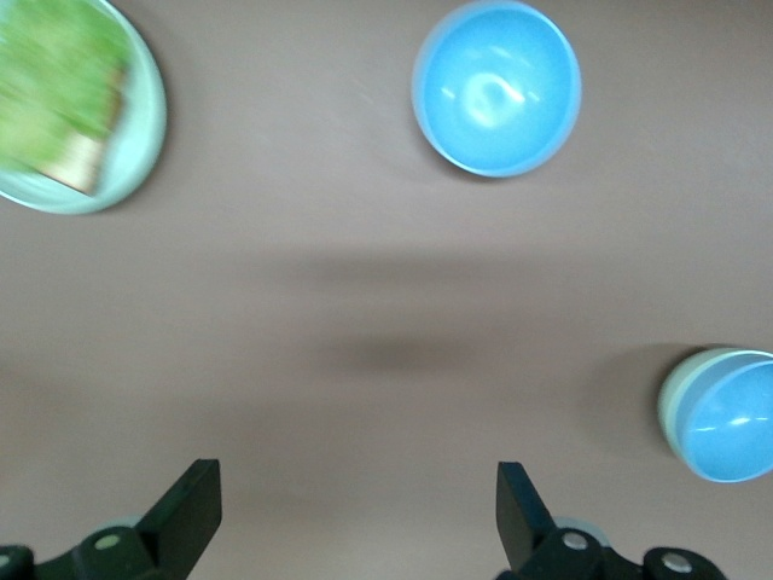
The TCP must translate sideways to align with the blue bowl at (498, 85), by 10.7 centimeters right.
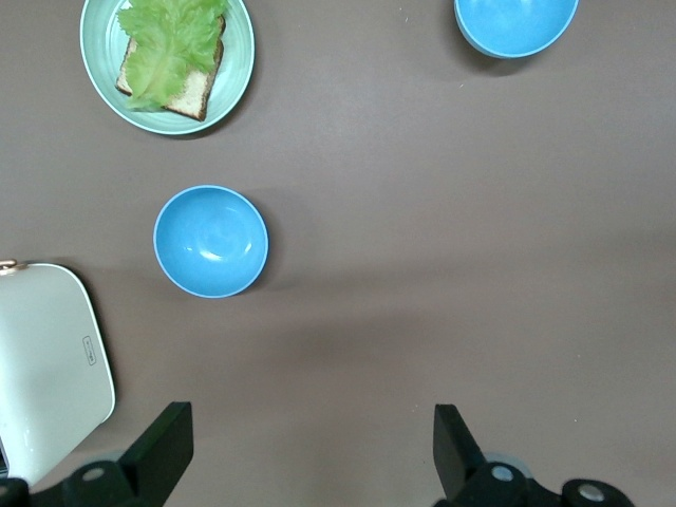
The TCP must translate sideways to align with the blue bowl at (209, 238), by 15.7 centimeters left.
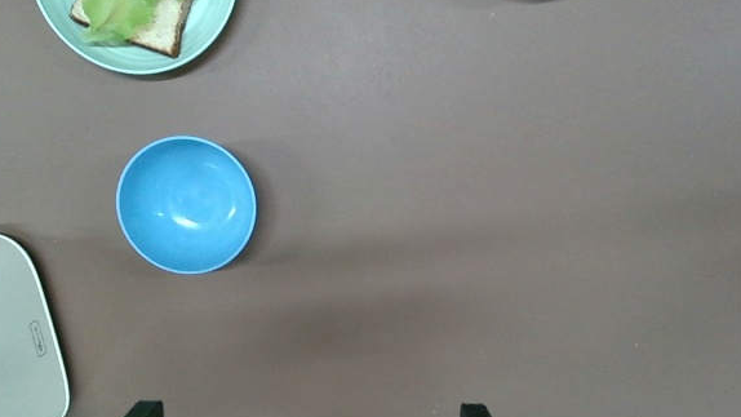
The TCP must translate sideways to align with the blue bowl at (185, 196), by 15.7 centimeters left.
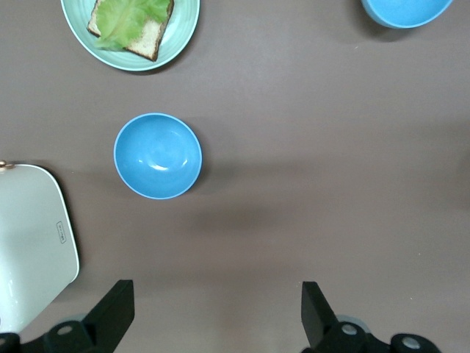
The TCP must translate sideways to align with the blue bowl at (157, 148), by 12.2 centimeters left.
